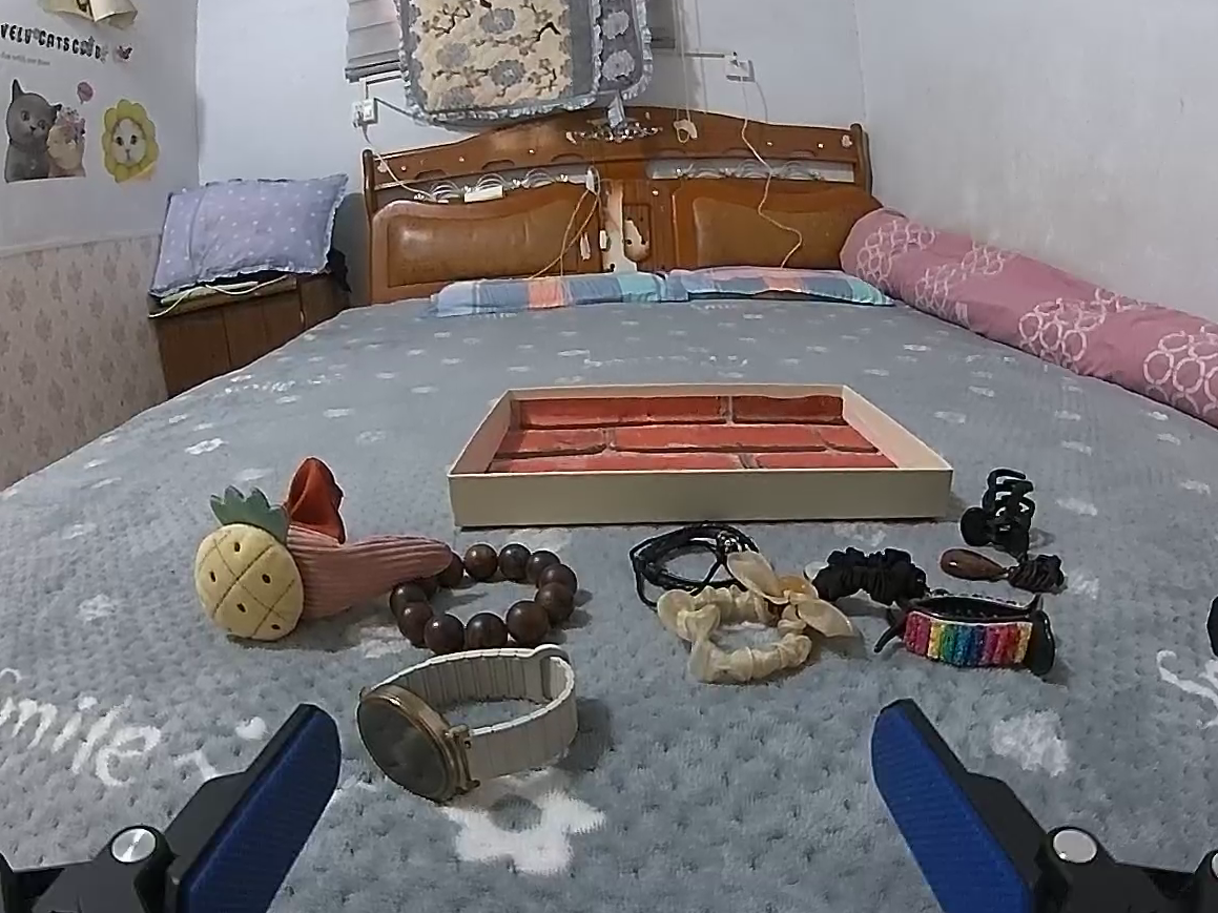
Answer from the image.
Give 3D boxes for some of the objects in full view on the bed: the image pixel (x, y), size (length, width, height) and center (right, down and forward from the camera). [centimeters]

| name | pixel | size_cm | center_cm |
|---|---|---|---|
| wristwatch | [403, 728] | [7.3, 5.9, 3.4] | [-4.9, 8.7, 21.0] |

